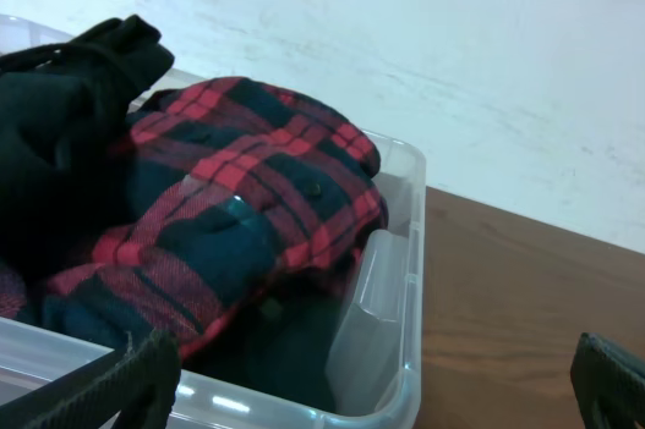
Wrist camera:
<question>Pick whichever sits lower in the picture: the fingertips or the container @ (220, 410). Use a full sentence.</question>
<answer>The container @ (220, 410) is lower in the picture.</answer>
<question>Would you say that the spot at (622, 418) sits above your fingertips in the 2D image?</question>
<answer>No.</answer>
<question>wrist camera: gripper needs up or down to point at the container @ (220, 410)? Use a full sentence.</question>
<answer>Per the wrist feed, pointing the jaws at the container @ (220, 410) needs a move down.</answer>
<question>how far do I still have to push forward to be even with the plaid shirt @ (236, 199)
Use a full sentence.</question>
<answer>Only counting the approach direction, the plaid shirt @ (236, 199) is forward of the fingertip plane by 0.106 meters.</answer>
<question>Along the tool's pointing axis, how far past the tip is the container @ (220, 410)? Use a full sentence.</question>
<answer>Only counting the approach direction, the container @ (220, 410) is forward of the fingertip plane by 0.008 meters.</answer>
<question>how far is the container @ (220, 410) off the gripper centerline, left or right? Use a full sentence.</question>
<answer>Seen from the wrist camera, the container @ (220, 410) is offset from the fingertips by 0.044 meters left.</answer>
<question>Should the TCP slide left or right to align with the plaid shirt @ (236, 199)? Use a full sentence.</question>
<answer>The side of the gripper that the plaid shirt @ (236, 199) is on is the left.</answer>
